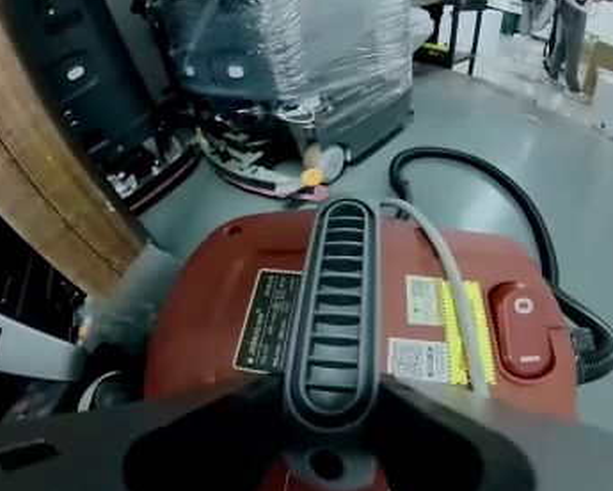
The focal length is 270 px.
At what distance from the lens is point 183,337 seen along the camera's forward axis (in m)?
0.137

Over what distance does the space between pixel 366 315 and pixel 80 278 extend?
20.80 inches

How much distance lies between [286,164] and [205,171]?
1.205 ft

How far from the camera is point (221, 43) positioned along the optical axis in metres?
0.575

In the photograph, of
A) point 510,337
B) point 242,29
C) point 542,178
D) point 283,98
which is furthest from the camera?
point 542,178

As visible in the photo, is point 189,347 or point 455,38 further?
point 455,38

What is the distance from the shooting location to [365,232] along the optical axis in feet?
0.402

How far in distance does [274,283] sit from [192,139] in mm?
1129

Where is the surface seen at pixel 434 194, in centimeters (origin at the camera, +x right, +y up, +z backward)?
(39.4, 15.8, -77.1)

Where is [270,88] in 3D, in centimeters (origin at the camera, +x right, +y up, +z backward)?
(-9.3, 39.1, -61.5)

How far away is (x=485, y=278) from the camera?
0.136 meters

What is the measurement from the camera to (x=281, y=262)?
15.9 cm

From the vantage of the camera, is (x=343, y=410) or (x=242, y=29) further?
(x=242, y=29)

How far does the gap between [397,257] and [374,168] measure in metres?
0.805

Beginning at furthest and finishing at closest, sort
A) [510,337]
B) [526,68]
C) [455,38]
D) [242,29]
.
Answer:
[526,68]
[455,38]
[242,29]
[510,337]

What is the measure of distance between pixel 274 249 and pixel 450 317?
4.23 inches

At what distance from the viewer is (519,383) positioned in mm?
97

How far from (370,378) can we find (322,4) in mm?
727

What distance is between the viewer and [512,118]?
103.3 cm

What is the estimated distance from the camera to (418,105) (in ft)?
3.820

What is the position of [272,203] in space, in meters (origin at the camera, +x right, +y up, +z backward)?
(-0.108, 0.132, -0.850)

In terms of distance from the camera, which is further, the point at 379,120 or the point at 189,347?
the point at 379,120

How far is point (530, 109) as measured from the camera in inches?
42.92
